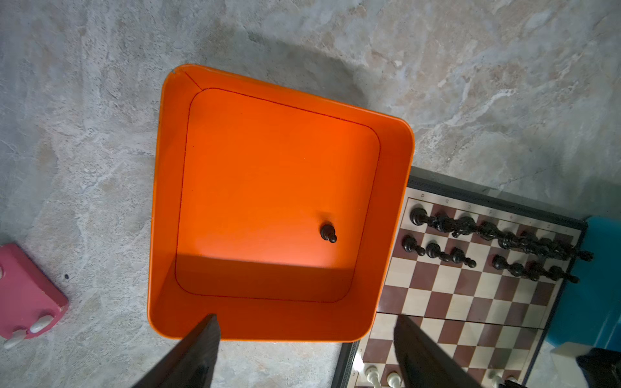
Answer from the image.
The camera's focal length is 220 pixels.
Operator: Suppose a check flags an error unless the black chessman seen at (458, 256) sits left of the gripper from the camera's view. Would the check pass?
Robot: no
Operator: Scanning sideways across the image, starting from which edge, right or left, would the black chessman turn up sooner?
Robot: right
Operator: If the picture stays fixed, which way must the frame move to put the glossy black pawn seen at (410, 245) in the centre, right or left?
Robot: right
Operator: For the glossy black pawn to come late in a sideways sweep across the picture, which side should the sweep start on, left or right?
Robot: left
